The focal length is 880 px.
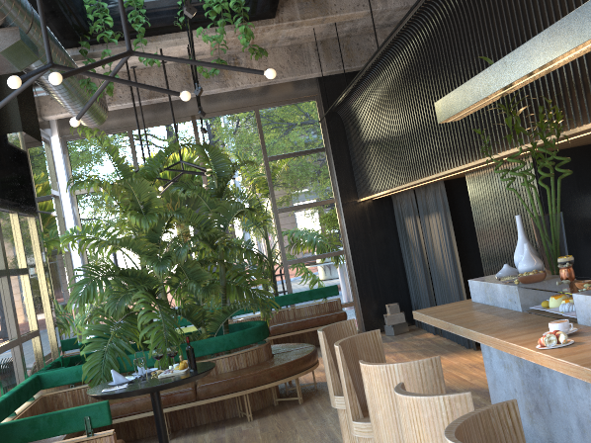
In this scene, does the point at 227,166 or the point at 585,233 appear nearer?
the point at 585,233

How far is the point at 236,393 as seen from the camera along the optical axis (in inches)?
342

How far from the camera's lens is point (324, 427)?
783 centimetres

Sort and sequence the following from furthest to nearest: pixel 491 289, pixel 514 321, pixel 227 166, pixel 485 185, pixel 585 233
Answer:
pixel 227 166
pixel 485 185
pixel 585 233
pixel 491 289
pixel 514 321

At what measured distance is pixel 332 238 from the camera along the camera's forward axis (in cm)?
1365

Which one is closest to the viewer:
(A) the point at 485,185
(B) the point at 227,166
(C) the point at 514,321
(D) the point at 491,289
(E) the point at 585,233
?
(C) the point at 514,321

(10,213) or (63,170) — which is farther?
(63,170)

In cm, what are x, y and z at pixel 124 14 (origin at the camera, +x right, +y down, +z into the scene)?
(-92, -111, 475)

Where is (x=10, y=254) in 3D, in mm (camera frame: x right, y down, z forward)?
(-2862, 329, 9069)

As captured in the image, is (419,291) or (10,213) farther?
(419,291)

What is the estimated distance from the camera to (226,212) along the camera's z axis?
9.73 m

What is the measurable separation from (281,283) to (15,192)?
5.33 m

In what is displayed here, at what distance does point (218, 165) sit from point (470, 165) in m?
3.50

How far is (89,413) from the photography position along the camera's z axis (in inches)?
244

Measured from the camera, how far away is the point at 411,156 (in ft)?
31.3

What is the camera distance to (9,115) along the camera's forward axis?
9105 mm

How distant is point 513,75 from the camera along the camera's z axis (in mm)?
4492

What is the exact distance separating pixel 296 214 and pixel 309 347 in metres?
4.16

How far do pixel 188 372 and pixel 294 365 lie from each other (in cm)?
170

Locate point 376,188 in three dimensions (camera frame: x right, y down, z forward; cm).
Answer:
(110, -45, 1195)

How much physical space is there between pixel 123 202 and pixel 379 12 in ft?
11.5

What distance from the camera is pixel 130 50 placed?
15.6 ft

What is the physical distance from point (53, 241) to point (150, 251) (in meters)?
1.06
